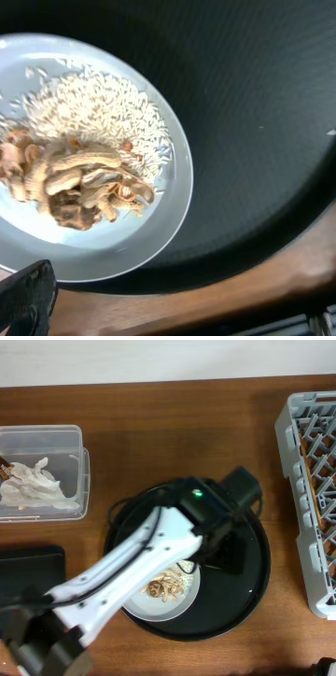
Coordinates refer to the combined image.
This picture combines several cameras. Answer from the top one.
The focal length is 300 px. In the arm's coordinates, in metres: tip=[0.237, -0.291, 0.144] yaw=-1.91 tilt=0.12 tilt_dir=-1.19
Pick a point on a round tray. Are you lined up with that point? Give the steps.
Round tray: at (297, 111)
Going straight down, the gripper lands at: (187, 151)
Error right in the image: about 0.085 m
Error up in the image: about 0.024 m
Image right, in the arm's axes = (cos(yaw), sin(yaw)) = (cos(-1.91), sin(-1.91)) = (-0.333, -0.943)
Image up, in the arm's axes = (-sin(yaw), cos(yaw)) = (0.943, -0.333)
Move = error right * image right + error up * image up = 0.085 * (-0.333, -0.943) + 0.024 * (0.943, -0.333) = (-0.006, -0.088) m
Target = tip + move = (0.237, -0.291) + (-0.006, -0.088) = (0.231, -0.379) m
Length of the move = sqrt((-0.006)^2 + (-0.088)^2) = 0.088 m
Lined up (within 0.02 m)? 0.088 >= 0.02, so no
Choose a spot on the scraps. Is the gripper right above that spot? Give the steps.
Scraps: at (65, 182)
Going straight down, the gripper lands at: (187, 151)
Error right in the image: about -0.083 m
Error up in the image: about -0.018 m
Image right, in the arm's axes = (cos(yaw), sin(yaw)) = (cos(-1.91), sin(-1.91)) = (-0.333, -0.943)
Image up, in the arm's axes = (-sin(yaw), cos(yaw)) = (0.943, -0.333)
Move = error right * image right + error up * image up = -0.083 * (-0.333, -0.943) + (-0.018) * (0.943, -0.333) = (0.011, 0.084) m
Target = tip + move = (0.237, -0.291) + (0.011, 0.084) = (0.248, -0.207) m
Length of the move = sqrt(0.011^2 + 0.084^2) = 0.085 m
Lined up (within 0.02 m)? 0.085 >= 0.02, so no
